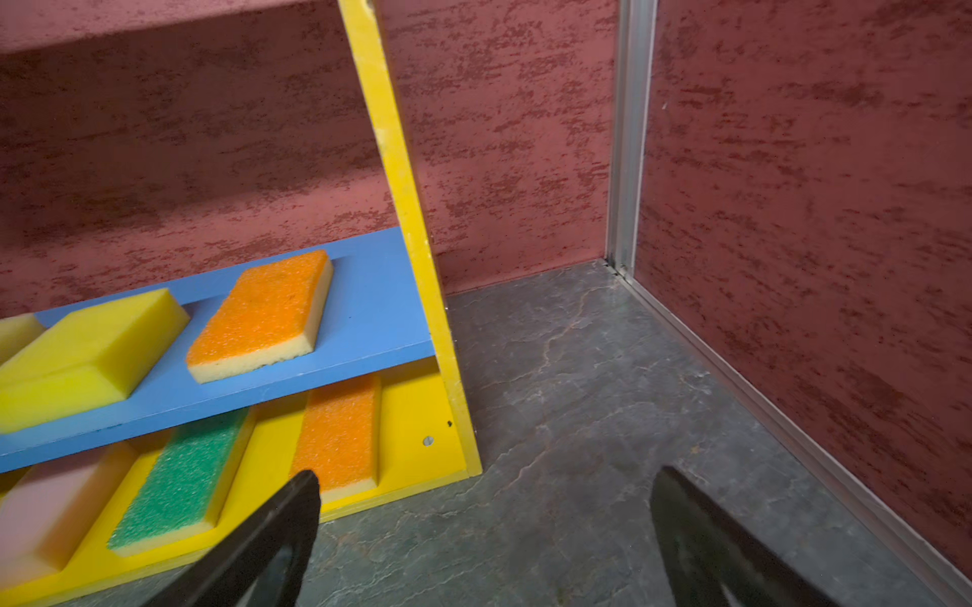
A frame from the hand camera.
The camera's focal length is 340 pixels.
how far forward must the claw go to be level with the orange sponge near (339, 431)

Close to 16.3 centimetres.

left/right distance from the fingertips to the yellow sponge near (79, 370)

22.4 centimetres left.

How big is the sideways gap from the hand to the orange sponge near (339, 431), and which way?

Estimate: 12.3 centimetres left.

